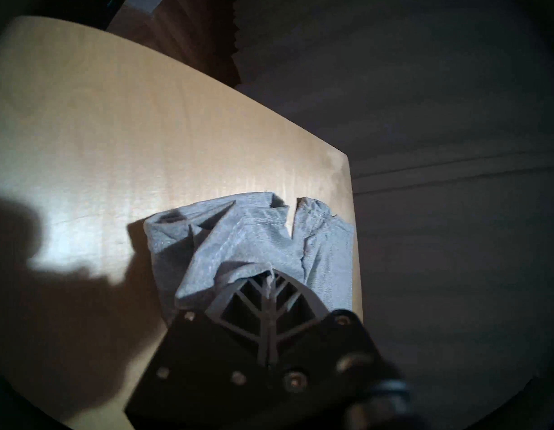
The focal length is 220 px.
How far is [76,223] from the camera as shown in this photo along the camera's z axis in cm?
9.7

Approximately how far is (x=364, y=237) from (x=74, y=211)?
1.049 m

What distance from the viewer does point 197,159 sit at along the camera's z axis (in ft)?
0.543

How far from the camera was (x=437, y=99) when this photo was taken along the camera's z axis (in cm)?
78.4

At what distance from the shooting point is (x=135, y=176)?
0.412ft

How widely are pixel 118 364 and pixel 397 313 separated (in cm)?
111.1

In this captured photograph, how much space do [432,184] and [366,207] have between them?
285mm

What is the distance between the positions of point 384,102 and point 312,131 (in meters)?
0.355

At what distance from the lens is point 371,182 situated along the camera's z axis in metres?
0.969

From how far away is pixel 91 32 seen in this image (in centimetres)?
9.7

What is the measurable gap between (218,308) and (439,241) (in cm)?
102.5

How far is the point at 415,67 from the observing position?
0.808 m

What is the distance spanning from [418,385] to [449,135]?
1.121m

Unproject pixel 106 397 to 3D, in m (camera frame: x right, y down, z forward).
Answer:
(-0.095, 0.104, 0.093)

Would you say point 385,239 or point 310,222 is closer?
point 310,222

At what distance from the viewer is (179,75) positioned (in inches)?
6.07

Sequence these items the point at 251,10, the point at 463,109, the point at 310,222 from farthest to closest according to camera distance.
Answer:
the point at 251,10, the point at 463,109, the point at 310,222

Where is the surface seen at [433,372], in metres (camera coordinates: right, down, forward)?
(0.714, 0.714, 0.831)

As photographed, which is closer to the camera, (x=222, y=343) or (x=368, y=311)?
(x=222, y=343)

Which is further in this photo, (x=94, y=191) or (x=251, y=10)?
(x=251, y=10)

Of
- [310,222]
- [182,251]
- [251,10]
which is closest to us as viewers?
[182,251]

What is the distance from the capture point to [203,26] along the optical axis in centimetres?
111.7

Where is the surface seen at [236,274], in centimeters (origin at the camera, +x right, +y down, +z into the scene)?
(-2.1, 3.1, 11.5)
